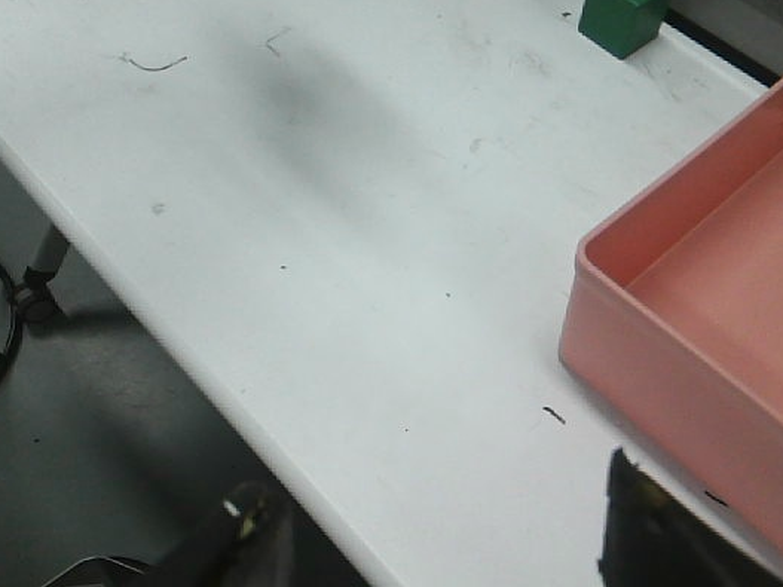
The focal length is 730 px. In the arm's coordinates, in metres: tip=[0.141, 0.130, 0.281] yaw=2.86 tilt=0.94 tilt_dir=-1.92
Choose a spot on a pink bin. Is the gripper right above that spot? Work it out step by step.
Pink bin: at (739, 312)
Where the gripper would land: below the image
Gap right in the image ≈ 0.212 m
Gap up in the image ≈ 0.225 m
Image right, in the arm's axes = (cos(yaw), sin(yaw)) = (cos(2.86), sin(2.86)) = (-0.961, 0.278)
Image up, in the arm's axes = (-sin(yaw), cos(yaw)) = (-0.278, -0.961)
Move = gap right * image right + gap up * image up = 0.212 * (-0.961, 0.278) + 0.225 * (-0.278, -0.961) = (-0.266, -0.157) m
Goal = tip + move = (0.141, 0.130) + (-0.266, -0.157) = (-0.125, -0.027) m
Distance to move = sqrt((-0.266)^2 + (-0.157)^2) = 0.309 m
Lined up (within 0.02 m)? 0.309 >= 0.02, so no
